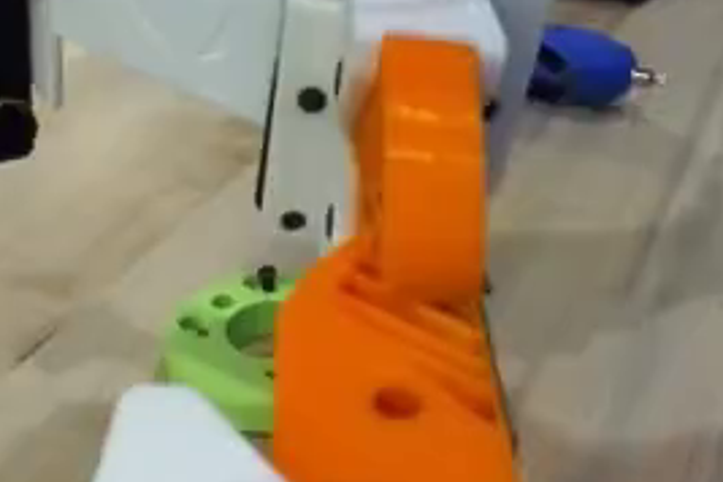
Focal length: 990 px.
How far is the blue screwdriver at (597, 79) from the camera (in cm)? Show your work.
Real size: about 4.5 cm
Opposite edges: (591, 107), (608, 36)
Size in pixels = sqrt((608 - 591)^2 + (107 - 36)^2) = 73 px
Depth = focal length * real size / size in pixels = 990 * 4.5 / 73 = 61.0 cm
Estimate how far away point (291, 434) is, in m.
0.156
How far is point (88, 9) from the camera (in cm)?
30.6
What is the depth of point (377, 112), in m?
0.194
